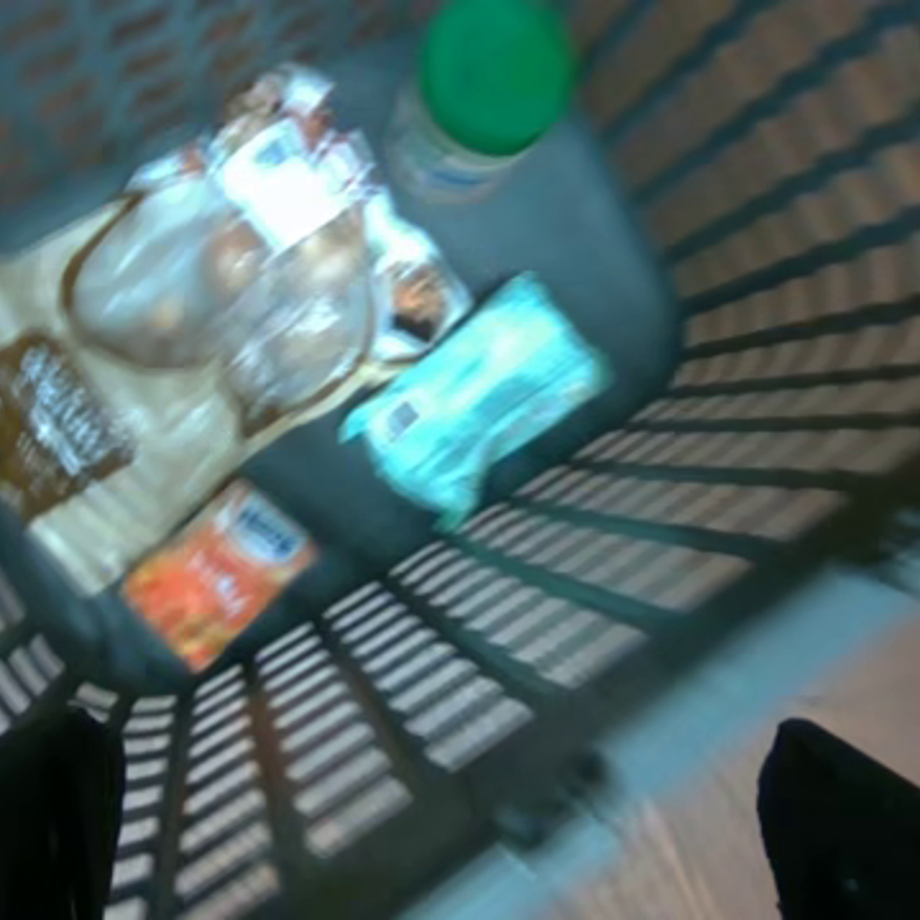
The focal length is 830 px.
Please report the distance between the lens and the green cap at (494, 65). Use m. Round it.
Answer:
0.35 meters
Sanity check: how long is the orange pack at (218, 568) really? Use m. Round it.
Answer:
0.07 meters
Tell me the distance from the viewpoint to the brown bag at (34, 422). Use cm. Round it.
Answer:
36 centimeters
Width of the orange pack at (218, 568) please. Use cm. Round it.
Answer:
5 centimeters
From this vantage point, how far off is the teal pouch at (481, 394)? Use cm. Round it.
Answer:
41 centimeters
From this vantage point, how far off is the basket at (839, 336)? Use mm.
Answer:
340 millimeters
